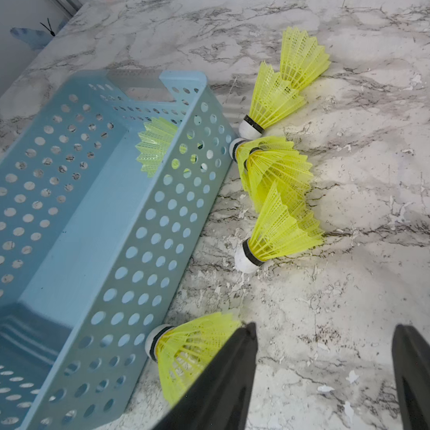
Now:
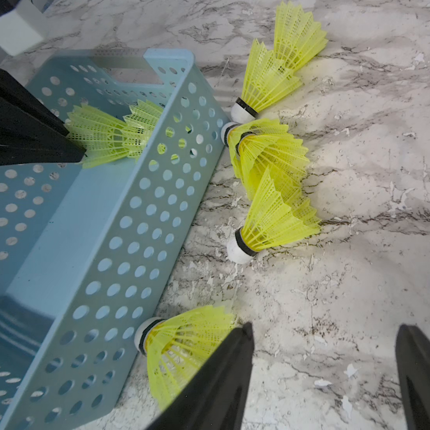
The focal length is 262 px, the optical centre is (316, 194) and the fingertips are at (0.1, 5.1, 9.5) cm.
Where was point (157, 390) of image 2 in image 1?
[169, 394]
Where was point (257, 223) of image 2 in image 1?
[264, 234]
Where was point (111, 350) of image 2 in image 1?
[123, 355]
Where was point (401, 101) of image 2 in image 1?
[400, 119]
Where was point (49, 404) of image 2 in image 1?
[66, 406]
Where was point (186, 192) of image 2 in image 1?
[196, 204]
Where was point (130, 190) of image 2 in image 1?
[146, 202]
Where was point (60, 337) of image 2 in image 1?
[79, 341]
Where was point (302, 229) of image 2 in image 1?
[306, 240]
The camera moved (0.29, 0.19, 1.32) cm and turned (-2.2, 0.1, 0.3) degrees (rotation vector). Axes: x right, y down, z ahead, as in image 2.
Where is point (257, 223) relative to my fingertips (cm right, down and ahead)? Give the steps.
Same point in image 1: (264, 234)
Lens distortion: small
Corrected for the turn = (264, 234) rotated by (2.2, -0.1, -0.3) degrees = (264, 224)
Parallax in x = 264 - 257 = 7 px, too small to triangulate
Depth by eye ≈ 20.5 cm
Right of the camera ≈ -4.7 cm
Down from the camera ≈ 2.1 cm
From the fingertips = (right, down, depth) - fingertips = (-4.7, 2.1, 20.5) - (0.1, 5.1, 9.5) = (-4.8, -3.0, 11.0) cm
Would the fingertips close on that exact spot? no
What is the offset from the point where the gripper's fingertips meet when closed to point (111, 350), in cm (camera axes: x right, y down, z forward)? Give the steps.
Same point in image 1: (123, 355)
Lens distortion: small
Corrected for the turn = (123, 355) rotated by (2.2, -0.1, -0.3) degrees = (127, 343)
Parallax in x = 127 - 111 = 16 px
Pixels from centre = 127 - 316 = -189 px
Depth = (focal length · move right - pixels from centre · move ahead) / parallax = (262 · 0.29 - (-189) · 1.32) / 16 = (75.98 - (-249.48)) / 16 = 325.46 / 16 = 20.3 cm
Right of the camera ≈ -15.9 cm
Down from the camera ≈ 11.2 cm
From the fingertips = (right, down, depth) - fingertips = (-15.9, 11.2, 20.3) - (0.1, 5.1, 9.5) = (-16.0, 6.1, 10.8) cm
Would the fingertips close on that exact spot? no
